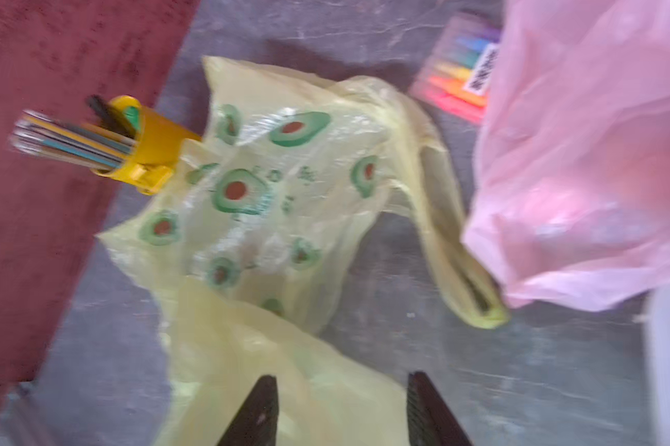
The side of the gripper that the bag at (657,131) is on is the right.
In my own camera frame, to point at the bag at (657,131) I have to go up.
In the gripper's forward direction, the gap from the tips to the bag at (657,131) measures 107 mm.
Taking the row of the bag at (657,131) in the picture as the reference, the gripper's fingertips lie below it.
